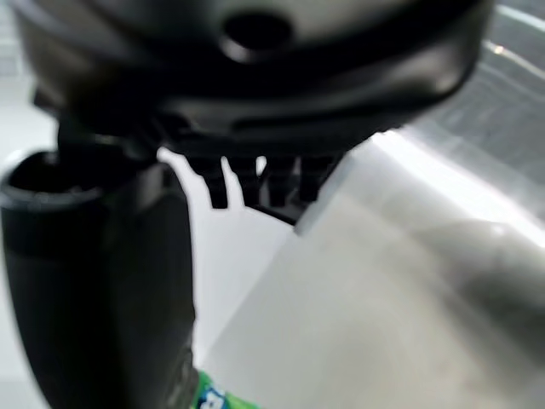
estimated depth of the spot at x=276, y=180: 138 mm.
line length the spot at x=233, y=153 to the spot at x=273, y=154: 12 mm.
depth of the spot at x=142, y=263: 64 mm.
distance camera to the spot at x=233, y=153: 77 mm.
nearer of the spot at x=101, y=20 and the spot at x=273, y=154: The spot at x=101, y=20.
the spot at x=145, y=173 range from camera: 65 mm.
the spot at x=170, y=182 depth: 74 mm.
